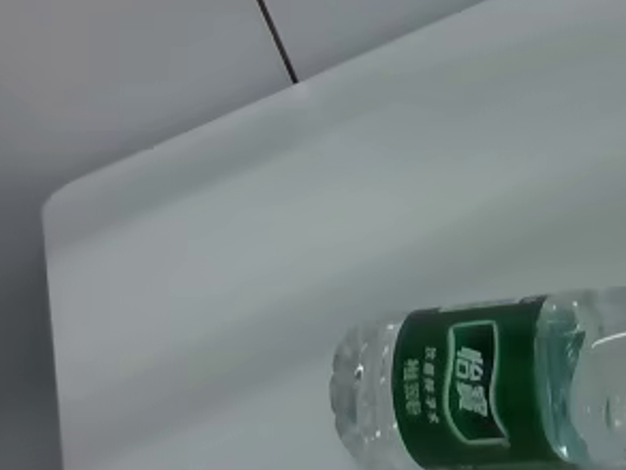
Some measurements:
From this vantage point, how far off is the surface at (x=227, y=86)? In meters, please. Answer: approx. 0.923 m
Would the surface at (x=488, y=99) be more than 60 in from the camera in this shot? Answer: no
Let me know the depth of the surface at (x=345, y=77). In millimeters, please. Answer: approx. 905 mm
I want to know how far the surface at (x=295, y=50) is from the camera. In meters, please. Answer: approx. 0.924 m
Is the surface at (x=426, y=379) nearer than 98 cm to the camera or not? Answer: yes
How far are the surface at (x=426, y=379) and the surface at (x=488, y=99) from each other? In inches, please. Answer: approx. 14.6 in
